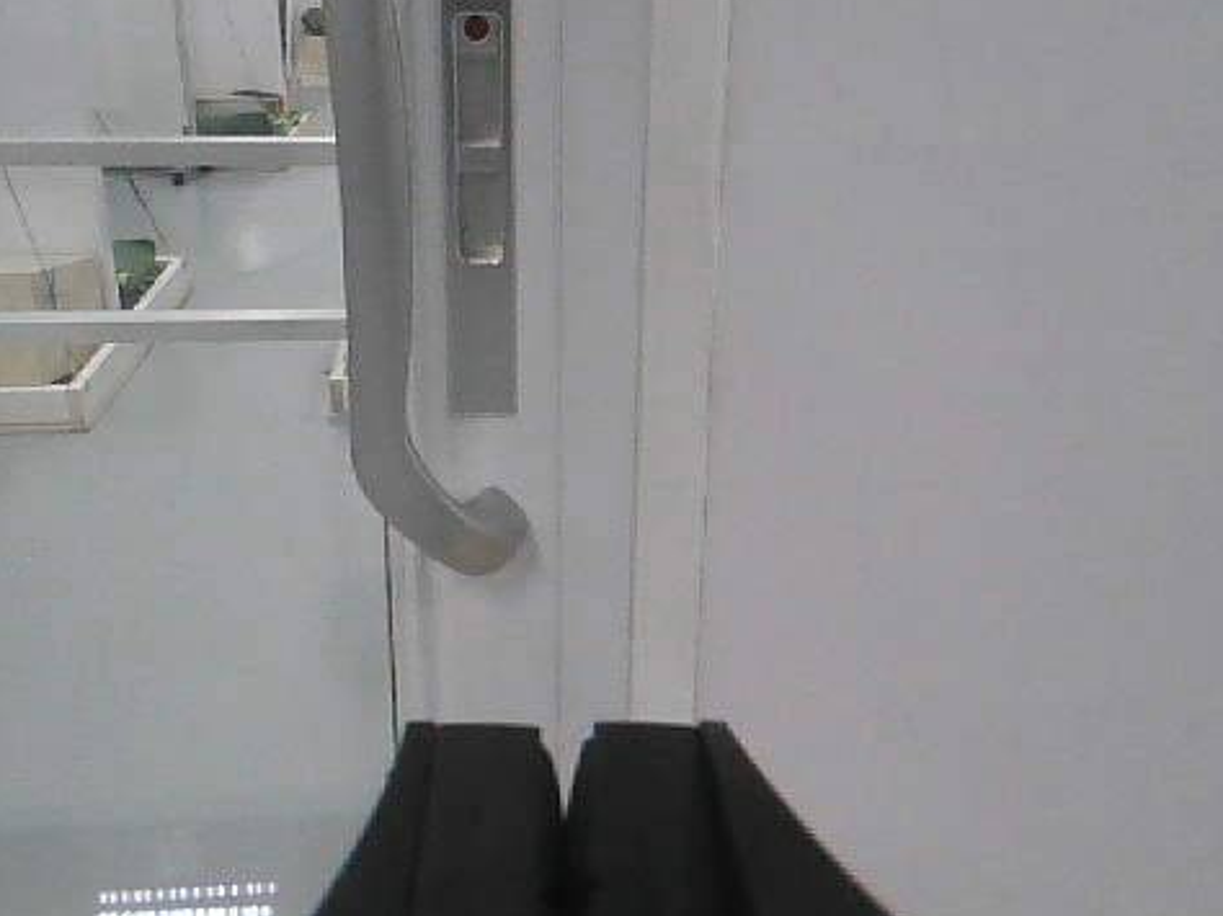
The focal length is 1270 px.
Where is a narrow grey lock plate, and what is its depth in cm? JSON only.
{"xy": [478, 32], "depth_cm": 43.0}
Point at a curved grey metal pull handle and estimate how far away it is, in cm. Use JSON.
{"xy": [473, 535], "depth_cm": 47.4}
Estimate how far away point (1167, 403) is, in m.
0.524
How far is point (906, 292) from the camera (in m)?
0.490
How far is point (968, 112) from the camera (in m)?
0.467
